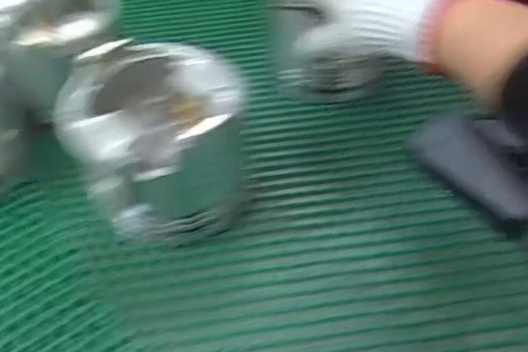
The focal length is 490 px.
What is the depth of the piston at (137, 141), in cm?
34.3
